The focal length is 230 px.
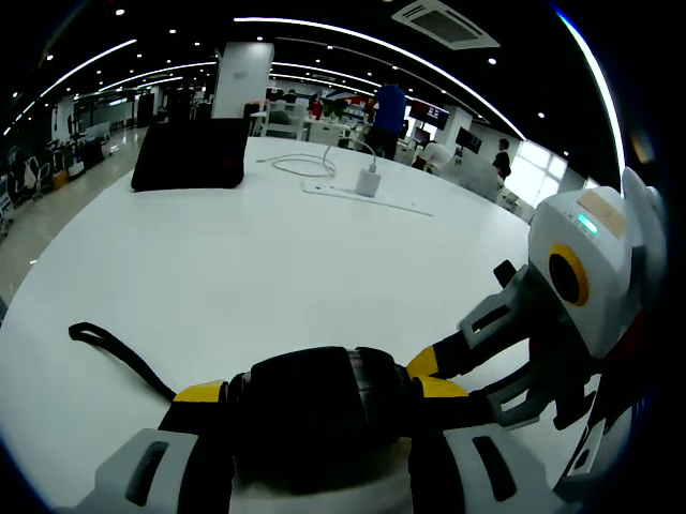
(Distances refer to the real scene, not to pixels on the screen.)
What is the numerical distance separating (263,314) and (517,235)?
3.256 ft

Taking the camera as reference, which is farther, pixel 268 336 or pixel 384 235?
pixel 384 235

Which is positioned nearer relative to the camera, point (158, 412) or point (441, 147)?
point (158, 412)

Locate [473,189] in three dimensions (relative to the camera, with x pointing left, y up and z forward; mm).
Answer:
(-998, 573, 1278)

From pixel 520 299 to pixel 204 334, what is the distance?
0.728 feet

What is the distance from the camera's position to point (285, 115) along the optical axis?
2389mm

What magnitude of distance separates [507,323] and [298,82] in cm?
677.3

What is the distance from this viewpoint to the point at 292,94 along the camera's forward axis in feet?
14.530

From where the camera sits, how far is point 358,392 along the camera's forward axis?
6.6 centimetres

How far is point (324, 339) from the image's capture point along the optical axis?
0.586ft

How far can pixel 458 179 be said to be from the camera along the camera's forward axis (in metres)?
1.251

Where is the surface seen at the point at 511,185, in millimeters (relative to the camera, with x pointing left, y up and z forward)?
(-4526, 2128, 4003)

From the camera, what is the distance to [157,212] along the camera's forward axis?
0.853 ft

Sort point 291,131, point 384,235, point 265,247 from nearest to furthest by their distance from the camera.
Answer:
point 265,247 < point 384,235 < point 291,131

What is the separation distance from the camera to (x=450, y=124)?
4.535 metres

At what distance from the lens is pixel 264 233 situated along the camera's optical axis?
0.272m

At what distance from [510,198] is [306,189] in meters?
5.493
